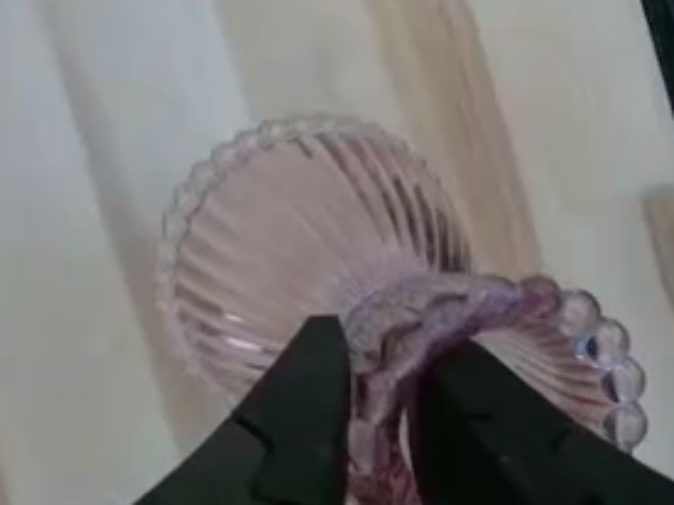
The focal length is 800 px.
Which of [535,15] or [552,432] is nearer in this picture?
[552,432]

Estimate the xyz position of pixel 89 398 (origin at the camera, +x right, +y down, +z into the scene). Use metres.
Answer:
(-0.064, 0.037, 0.202)

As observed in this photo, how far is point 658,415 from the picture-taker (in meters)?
0.26

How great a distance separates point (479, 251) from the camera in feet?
0.79

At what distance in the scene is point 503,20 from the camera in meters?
0.24

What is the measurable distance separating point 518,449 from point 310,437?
0.02 m

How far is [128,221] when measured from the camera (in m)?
0.20

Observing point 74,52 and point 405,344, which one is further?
point 74,52

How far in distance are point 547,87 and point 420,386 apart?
17.8 cm

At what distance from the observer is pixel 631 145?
0.845 ft

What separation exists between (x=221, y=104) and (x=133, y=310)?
0.06m

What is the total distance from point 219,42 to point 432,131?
67 millimetres

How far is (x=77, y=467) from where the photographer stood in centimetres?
20.2

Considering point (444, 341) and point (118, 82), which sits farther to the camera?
point (118, 82)

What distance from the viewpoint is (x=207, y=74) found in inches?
8.32

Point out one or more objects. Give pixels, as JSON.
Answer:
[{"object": "pale pink glass holder", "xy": [327, 234]}]

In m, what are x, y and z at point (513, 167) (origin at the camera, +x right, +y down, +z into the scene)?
(0.053, -0.026, 0.243)

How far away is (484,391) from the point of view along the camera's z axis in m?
0.08
